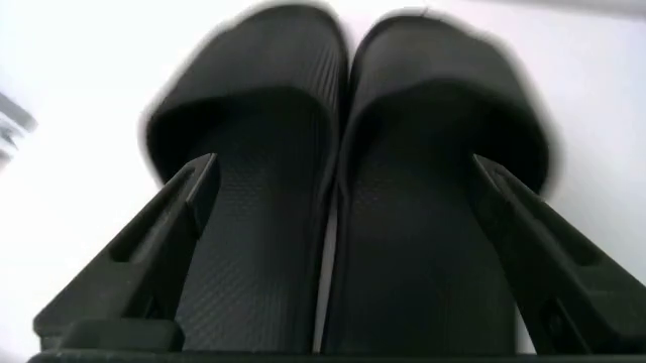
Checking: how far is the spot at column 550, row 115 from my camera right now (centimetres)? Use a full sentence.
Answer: The spot at column 550, row 115 has a depth from the camera of 19.8 centimetres.
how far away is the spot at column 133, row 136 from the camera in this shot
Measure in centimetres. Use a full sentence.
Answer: In camera coordinates, the spot at column 133, row 136 has a depth of 23.3 centimetres.
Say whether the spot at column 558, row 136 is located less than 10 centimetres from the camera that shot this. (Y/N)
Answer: N
